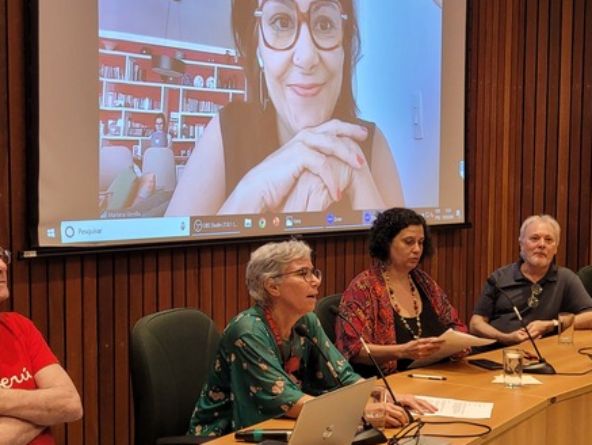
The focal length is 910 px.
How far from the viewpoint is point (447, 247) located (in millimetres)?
5807

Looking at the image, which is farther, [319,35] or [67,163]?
[319,35]

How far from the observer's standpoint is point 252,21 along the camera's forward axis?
4368 mm

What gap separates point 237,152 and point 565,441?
2.05 m

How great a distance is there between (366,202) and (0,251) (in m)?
2.67

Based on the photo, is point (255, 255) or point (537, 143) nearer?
point (255, 255)

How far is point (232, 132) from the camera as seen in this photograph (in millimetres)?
4288

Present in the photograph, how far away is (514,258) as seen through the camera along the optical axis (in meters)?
6.34

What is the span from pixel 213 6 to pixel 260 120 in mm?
591

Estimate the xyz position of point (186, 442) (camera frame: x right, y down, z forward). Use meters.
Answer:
(-0.33, 0.66, 2.79)

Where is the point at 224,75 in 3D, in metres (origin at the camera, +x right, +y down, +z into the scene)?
(-0.33, -0.68, 4.25)

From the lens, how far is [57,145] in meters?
3.63

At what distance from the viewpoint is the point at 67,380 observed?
2.70 metres

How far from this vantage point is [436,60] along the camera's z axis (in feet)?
18.1

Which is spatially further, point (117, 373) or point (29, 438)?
point (117, 373)

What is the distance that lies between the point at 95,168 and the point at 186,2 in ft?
2.89

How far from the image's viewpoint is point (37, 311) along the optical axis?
3.66 meters

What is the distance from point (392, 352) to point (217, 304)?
1.28 meters

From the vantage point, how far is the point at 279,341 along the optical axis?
9.20ft

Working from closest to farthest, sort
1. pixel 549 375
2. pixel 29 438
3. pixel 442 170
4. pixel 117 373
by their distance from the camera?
pixel 29 438, pixel 549 375, pixel 117 373, pixel 442 170

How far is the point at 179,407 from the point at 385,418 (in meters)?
0.83

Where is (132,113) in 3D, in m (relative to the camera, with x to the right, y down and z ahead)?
(-0.69, -0.46, 3.87)

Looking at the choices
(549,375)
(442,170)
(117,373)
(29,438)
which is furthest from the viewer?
(442,170)
